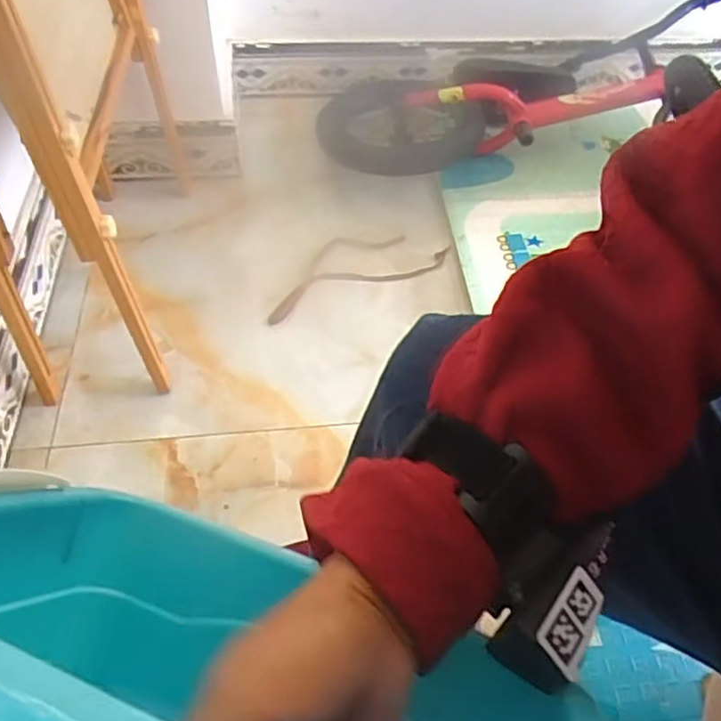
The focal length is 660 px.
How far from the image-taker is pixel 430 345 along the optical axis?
344mm

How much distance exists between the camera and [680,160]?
0.25 meters

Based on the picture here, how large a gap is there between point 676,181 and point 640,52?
4.528 feet

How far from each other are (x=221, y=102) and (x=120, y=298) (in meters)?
0.45

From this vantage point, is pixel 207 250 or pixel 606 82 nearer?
pixel 207 250

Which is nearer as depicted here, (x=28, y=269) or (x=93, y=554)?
(x=93, y=554)

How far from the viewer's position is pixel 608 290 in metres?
0.26

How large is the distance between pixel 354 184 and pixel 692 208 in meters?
0.94

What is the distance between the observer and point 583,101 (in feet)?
3.94

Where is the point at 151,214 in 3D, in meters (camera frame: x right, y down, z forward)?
(-0.346, -0.243, 1.101)

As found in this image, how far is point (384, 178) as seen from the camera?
114.3 centimetres

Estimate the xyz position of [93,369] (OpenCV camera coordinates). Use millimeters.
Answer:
(-351, 12, 882)

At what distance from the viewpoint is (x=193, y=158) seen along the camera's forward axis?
111.7cm

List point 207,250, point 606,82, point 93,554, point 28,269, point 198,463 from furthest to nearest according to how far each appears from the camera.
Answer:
point 606,82 > point 207,250 > point 28,269 > point 198,463 > point 93,554

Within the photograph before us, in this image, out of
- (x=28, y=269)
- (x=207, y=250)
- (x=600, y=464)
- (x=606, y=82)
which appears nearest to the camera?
(x=600, y=464)

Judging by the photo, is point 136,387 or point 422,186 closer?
point 136,387

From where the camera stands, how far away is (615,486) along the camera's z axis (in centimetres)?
27.4

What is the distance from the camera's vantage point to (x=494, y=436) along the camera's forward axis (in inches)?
9.96

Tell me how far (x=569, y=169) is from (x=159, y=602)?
1.13m

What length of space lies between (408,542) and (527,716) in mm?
98

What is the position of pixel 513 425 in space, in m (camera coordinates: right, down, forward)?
(0.059, 0.025, 0.254)

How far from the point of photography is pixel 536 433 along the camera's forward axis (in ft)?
0.85

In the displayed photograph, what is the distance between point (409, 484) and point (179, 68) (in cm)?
91.0
